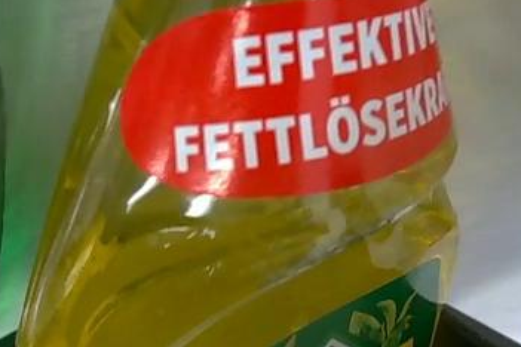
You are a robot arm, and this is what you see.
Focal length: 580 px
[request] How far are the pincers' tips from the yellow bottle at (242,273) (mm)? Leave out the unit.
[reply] 72
